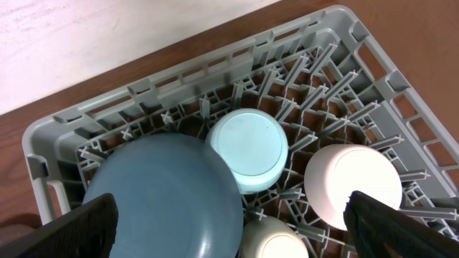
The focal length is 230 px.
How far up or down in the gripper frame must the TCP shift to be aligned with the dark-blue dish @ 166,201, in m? Down by 0.096 meters
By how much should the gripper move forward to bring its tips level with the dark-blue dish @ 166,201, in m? 0.112 meters
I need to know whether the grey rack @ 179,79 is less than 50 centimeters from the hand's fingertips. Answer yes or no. Yes
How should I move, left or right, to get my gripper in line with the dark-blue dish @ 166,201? Left
